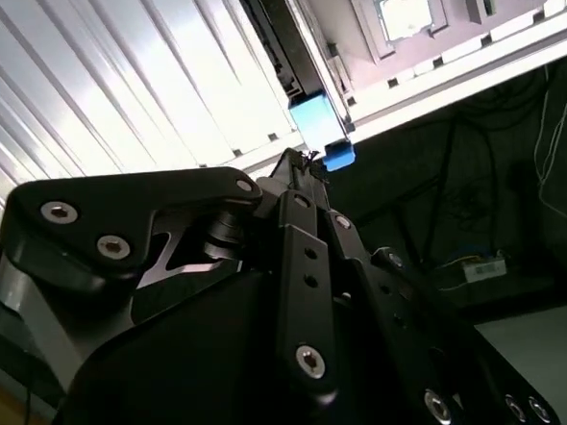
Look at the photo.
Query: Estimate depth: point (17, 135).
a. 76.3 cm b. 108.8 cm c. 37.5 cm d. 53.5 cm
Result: c
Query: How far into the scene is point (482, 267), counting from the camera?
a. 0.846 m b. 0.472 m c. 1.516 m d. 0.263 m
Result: c
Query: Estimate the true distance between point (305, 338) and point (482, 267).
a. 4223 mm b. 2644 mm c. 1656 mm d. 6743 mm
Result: c
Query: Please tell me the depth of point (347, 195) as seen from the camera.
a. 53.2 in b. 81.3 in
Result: a
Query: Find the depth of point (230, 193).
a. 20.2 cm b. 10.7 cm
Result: b
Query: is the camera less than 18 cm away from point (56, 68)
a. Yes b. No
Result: b
